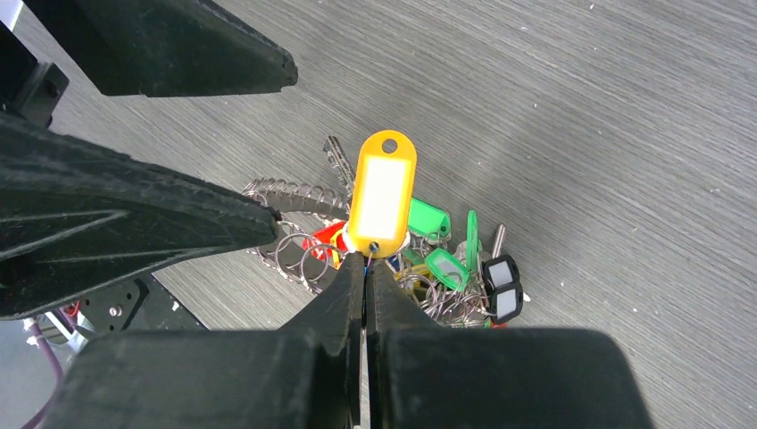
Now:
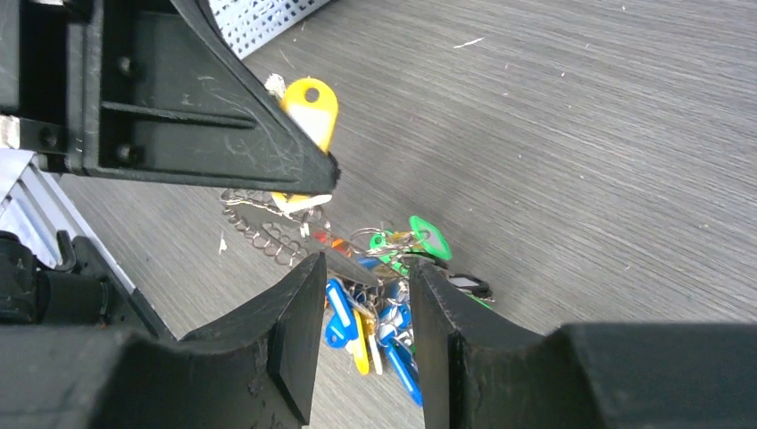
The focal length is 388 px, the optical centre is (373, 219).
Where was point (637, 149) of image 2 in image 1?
[662, 104]
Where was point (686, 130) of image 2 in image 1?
[717, 84]
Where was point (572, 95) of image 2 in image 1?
[599, 34]
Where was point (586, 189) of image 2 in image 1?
[602, 147]
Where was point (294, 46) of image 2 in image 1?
out of view
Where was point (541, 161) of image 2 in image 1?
[558, 112]
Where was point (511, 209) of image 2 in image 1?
[523, 165]
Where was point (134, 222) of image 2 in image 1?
hidden
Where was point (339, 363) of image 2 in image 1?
hidden
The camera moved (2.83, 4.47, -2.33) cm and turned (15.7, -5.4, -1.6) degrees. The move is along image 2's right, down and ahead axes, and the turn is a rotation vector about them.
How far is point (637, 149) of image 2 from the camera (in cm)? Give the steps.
Match in image 1: (662, 104)
Lens distortion: small
Corrected for the turn = (662, 104) rotated by (-15.7, 5.4, 1.6) degrees = (711, 218)
Disparity in x = 711 − 637 = 74 px
Pixels from centre = 711 − 373 = 338 px
Depth = (focal length × move right − pixels from centre × move ahead) ÷ disparity = (388 × 2.83 − 338 × (-2.33)) ÷ 74 = (1098.04 − (-787.54)) ÷ 74 = 1885.58 ÷ 74 = 25.5 cm
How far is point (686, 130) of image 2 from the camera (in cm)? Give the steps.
Match in image 1: (717, 84)
Lens distortion: small
Corrected for the turn = (717, 84) rotated by (-15.7, 5.4, 1.6) degrees = (769, 199)
Disparity in x = 769 − 686 = 83 px
Pixels from centre = 769 − 373 = 396 px
Depth = (focal length × move right − pixels from centre × move ahead) ÷ disparity = (388 × 2.83 − 396 × (-2.33)) ÷ 83 = (1098.04 − (-922.68)) ÷ 83 = 2020.72 ÷ 83 = 24.3 cm
